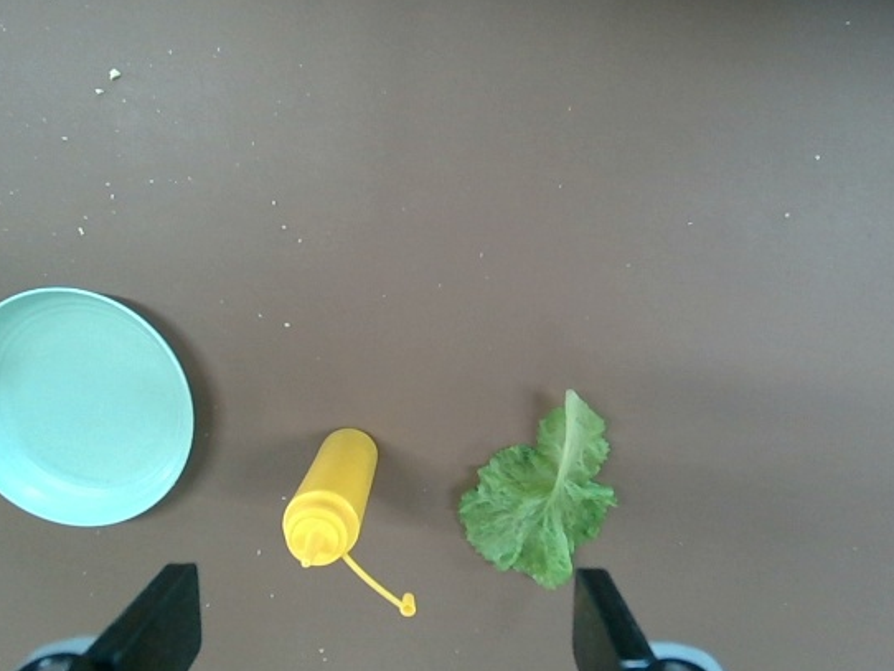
Question: If someone pokes the right side of the yellow squeeze bottle at (x=325, y=511) from the camera's perspective, does it slide closer or farther with respect to the lettuce at (x=538, y=503)?
Answer: farther

Question: As the camera sees it, on which side, right or left, is the yellow squeeze bottle at (x=325, y=511) free to be touched without a sideways swipe also catching the lettuce at (x=538, y=503)?
Answer: left

